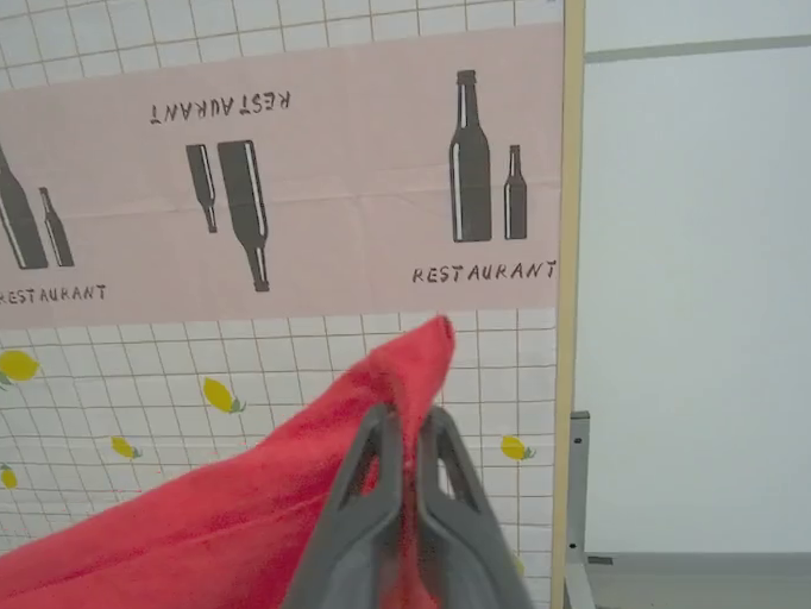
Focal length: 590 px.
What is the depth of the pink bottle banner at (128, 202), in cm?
72.8
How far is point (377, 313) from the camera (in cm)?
74.5
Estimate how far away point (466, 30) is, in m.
0.61
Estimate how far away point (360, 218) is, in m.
0.70
